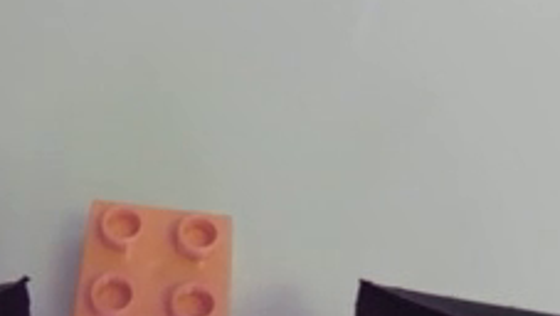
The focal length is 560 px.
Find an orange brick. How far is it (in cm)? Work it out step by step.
Pixel: (151, 285)
Edge pixels: (76, 277), (231, 295)
Size in pixels = √((231 − 76)² + (295 − 277)²) = 156 px
True size ≈ 3.2 cm
Depth = focal length × true size / size in pixels = 560 × 3.2 / 156 = 11.5 cm
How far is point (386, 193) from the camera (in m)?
0.159
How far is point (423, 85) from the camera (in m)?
0.191
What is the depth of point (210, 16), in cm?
19.6
